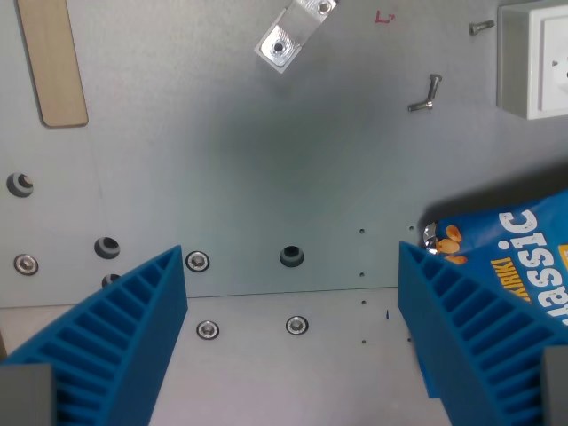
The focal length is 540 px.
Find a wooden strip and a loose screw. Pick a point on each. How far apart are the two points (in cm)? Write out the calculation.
Wooden strip: pixel (53, 62), depth ≈ 30.6 cm
Loose screw: pixel (430, 92), depth ≈ 31.6 cm
Gap across the image ≈ 21.6 cm
Depth gap = 31.6 − 30.6 = 1.0 cm
Distance = √(gap across the image² + depth gap²) = √(21.6² + 1.0²) = 21.6 cm
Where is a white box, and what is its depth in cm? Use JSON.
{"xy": [537, 59], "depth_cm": 27.6}
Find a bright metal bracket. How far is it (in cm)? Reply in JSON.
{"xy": [288, 35], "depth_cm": 29.9}
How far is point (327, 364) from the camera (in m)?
0.395
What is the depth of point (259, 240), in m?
0.354
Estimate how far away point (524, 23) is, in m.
0.275
